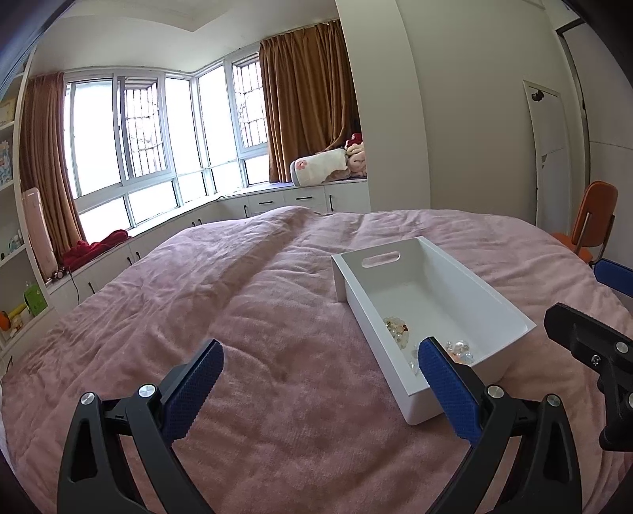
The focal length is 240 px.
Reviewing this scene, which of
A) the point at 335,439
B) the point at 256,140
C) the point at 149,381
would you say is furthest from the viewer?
the point at 256,140

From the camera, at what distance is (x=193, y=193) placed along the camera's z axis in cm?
254.8

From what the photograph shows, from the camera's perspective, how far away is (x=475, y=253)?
1.711ft

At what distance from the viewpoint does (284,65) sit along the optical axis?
172.1 cm

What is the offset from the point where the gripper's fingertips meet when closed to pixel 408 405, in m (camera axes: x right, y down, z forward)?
(0.092, 0.101, 0.080)

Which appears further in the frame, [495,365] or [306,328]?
[306,328]

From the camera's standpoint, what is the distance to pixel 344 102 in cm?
171.9

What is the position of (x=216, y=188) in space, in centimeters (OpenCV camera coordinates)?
(-131.3, -109.0, 278.4)

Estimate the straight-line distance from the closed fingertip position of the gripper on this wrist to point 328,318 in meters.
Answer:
0.286

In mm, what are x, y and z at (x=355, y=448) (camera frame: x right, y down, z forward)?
(40, 193, 214)

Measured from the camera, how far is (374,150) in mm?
1267

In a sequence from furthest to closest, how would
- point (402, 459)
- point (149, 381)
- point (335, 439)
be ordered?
1. point (149, 381)
2. point (335, 439)
3. point (402, 459)

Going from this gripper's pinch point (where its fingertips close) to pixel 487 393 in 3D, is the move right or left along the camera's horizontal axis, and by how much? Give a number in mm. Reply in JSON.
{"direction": "right", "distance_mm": 57}

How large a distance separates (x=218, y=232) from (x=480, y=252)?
98.6 cm

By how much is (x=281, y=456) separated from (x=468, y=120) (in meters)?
1.691

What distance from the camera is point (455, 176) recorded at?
1.234 m

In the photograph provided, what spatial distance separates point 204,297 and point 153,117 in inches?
107.98

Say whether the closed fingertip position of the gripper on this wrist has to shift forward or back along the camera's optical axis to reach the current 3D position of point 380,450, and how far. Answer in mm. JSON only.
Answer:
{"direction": "forward", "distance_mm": 76}

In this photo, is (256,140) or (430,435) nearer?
(430,435)

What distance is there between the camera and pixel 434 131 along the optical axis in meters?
1.143

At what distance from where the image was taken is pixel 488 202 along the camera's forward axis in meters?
1.236

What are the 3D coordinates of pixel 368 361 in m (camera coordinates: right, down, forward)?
(0.071, 0.125, 0.325)

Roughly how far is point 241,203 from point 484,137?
2.005 metres

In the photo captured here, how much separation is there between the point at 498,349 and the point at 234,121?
2975mm

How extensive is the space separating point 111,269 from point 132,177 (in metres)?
1.155

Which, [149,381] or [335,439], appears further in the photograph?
[149,381]

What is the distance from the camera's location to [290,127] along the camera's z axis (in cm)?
200.6
